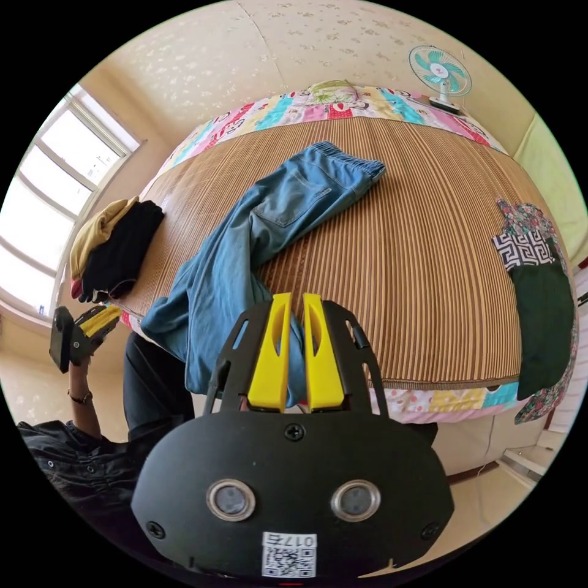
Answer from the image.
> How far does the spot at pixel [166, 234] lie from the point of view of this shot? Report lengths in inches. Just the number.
20.4
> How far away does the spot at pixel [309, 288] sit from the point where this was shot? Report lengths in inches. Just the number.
11.3
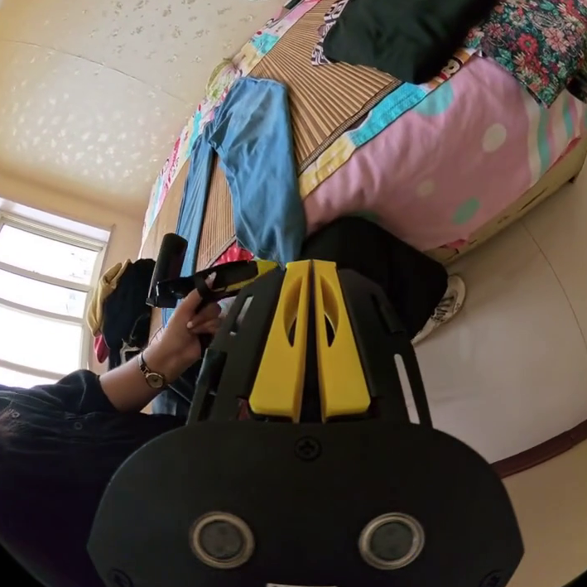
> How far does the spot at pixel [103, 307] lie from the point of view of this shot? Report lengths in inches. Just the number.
34.8
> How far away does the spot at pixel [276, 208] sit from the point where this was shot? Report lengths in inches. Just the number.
13.1
